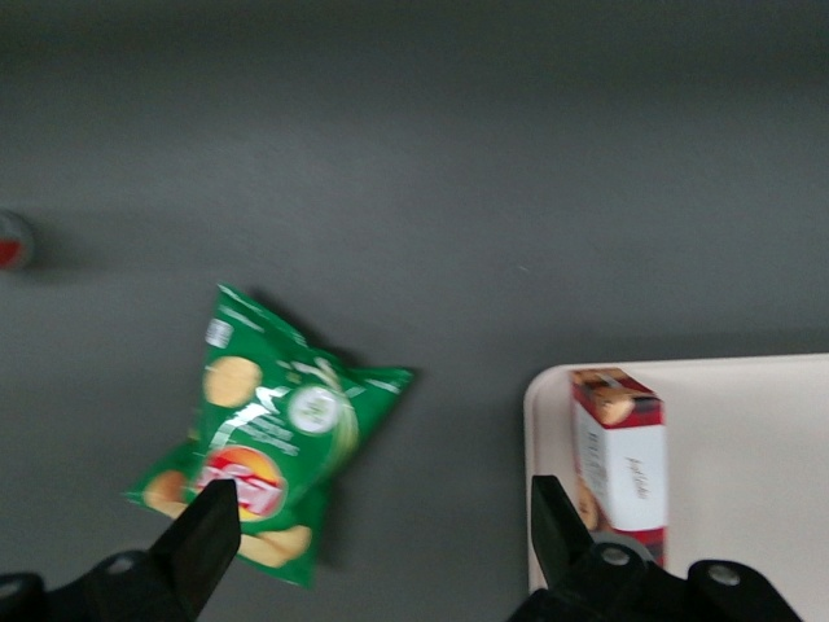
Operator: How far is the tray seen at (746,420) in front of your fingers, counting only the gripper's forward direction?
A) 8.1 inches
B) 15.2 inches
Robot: A
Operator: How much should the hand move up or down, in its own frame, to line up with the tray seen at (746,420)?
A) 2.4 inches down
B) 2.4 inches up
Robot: A
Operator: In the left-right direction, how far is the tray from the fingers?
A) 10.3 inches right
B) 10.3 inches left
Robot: A
